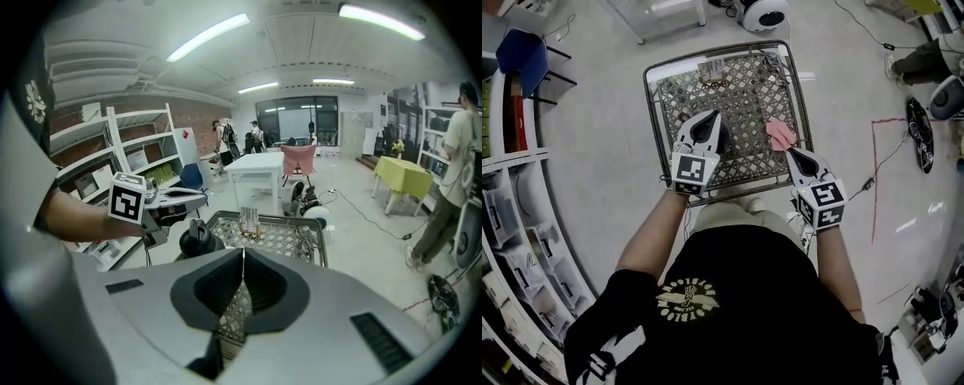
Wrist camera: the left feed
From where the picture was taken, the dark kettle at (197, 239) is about 27 cm away.
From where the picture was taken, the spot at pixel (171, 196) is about 23 cm away.
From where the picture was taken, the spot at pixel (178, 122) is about 238 cm away.
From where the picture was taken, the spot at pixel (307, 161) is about 183 cm away.
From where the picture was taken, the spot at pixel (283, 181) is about 250 cm away.
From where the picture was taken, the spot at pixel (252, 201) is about 203 cm away.
